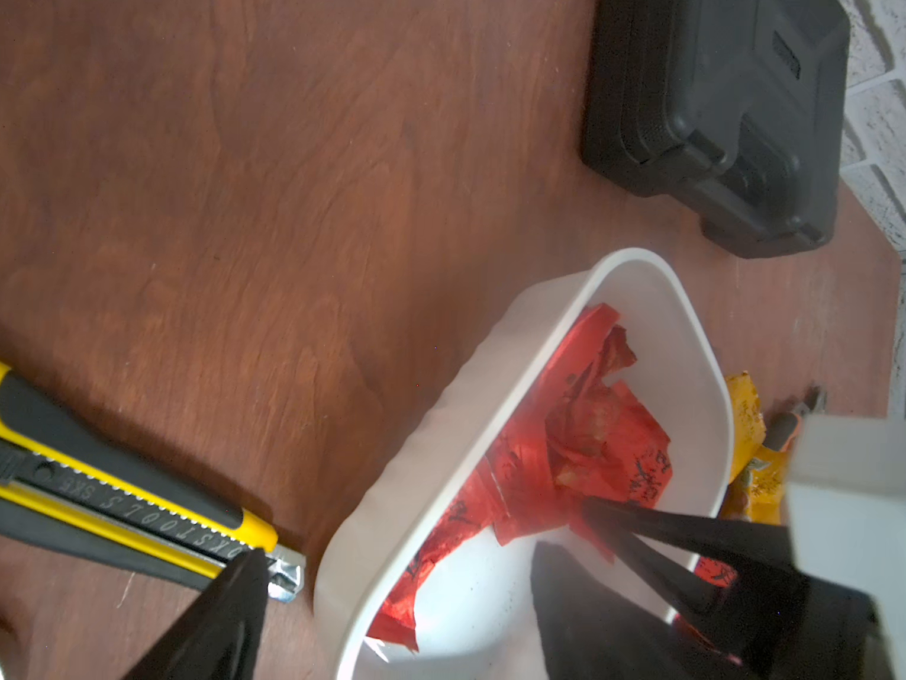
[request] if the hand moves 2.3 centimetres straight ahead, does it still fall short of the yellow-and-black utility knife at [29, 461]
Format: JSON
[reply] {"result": true}
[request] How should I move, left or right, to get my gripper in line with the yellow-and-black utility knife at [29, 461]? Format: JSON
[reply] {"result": "left"}
